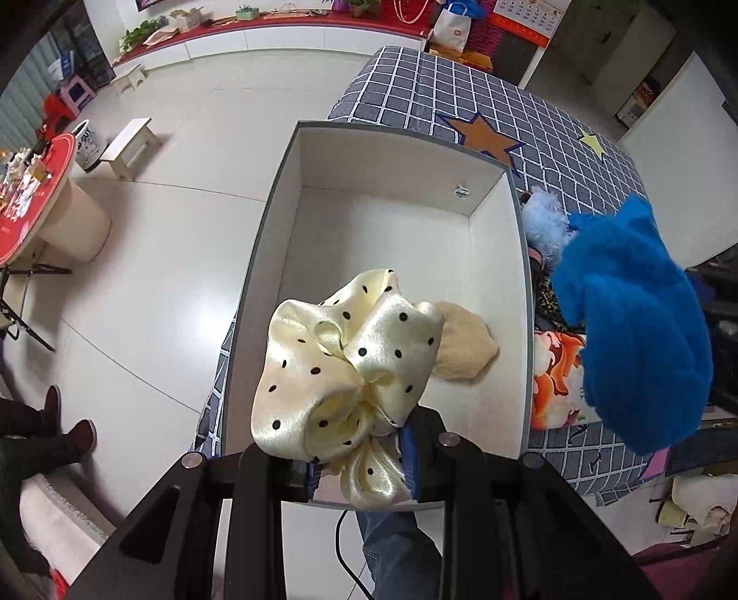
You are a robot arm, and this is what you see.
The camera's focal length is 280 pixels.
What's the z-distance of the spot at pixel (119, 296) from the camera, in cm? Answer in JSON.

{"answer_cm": 80.3}

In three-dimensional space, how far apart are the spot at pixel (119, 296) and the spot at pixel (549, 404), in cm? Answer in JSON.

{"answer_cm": 127.0}

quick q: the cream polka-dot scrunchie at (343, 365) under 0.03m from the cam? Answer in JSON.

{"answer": false}

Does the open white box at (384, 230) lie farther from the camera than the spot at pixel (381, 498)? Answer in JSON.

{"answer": true}

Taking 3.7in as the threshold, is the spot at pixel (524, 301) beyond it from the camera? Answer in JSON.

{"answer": true}

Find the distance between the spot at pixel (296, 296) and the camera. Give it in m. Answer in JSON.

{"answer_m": 0.269}

